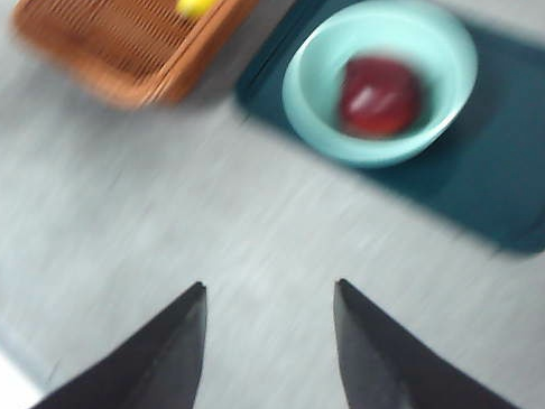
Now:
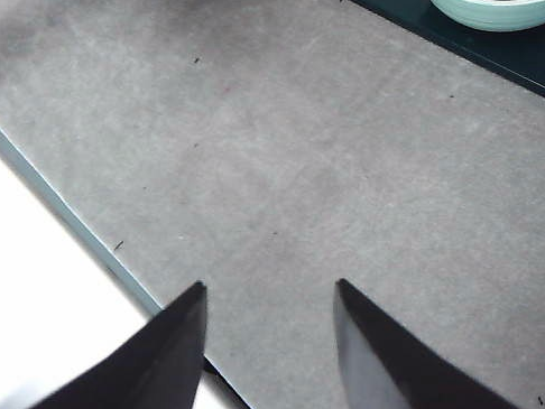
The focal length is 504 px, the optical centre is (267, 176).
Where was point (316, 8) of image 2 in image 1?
[224, 127]
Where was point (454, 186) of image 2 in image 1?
hidden
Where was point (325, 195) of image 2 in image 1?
[245, 310]
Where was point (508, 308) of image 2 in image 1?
out of view
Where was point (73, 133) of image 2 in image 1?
out of view
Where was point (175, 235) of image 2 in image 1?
hidden
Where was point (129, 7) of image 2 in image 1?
[47, 126]
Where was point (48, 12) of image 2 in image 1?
out of view
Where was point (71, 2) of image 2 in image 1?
out of view
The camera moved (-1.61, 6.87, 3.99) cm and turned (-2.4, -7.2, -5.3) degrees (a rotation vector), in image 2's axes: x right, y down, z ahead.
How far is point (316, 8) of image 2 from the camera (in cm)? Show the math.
Same point in image 1: (224, 127)
Lens distortion: small
With the camera's turn undone = (224, 127) rotated by (2.4, 7.2, 5.3) degrees = (293, 105)
Disparity in y = 105 − 8 = 97 px
Pixels from centre = 105 − 176 = -71 px
Depth = (focal length × move down − pixels from centre × move ahead) / disparity = (504 × 6.87 − (-71) × 3.99) / 97 = (3462.48 − (-283.29)) / 97 = 3745.77 / 97 = 38.6 cm
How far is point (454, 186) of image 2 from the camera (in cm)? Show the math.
Same point in image 1: hidden, so can't triangulate
Estimated depth ≈ 30.4 cm
